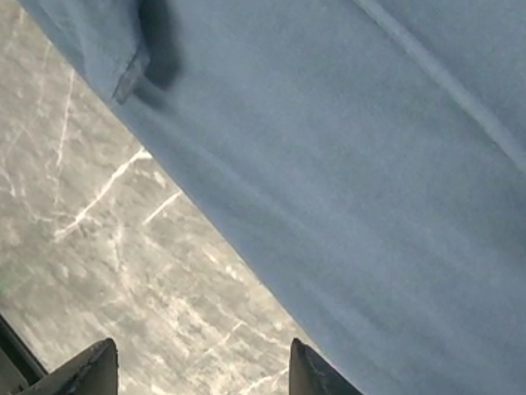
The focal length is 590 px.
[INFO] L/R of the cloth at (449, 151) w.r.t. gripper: right
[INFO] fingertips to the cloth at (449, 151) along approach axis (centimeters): 8
